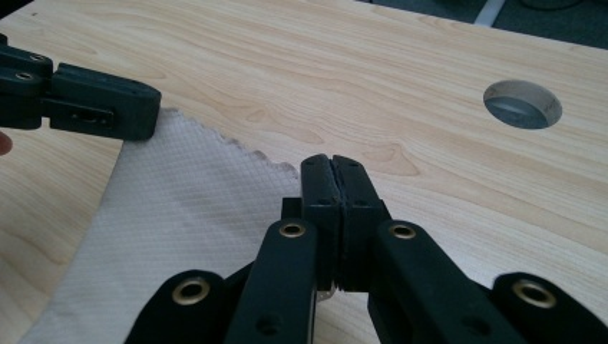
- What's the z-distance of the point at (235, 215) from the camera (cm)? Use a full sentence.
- From the look of it, the point at (235, 215) is 13.3 centimeters from the camera.
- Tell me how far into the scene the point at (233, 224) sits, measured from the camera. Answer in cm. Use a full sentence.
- Looking through the camera, the point at (233, 224) is about 13.3 centimeters away.
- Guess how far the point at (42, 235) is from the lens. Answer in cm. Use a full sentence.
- The z-distance from the camera to the point at (42, 235) is 20.2 centimeters.
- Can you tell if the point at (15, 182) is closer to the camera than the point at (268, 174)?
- No
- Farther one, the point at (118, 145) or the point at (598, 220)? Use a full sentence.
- Between the point at (118, 145) and the point at (598, 220), the greater distance from the camera belongs to the point at (118, 145).
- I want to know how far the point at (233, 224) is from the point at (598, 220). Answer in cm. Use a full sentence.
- A straight line from the point at (233, 224) to the point at (598, 220) would be 19.6 centimeters long.
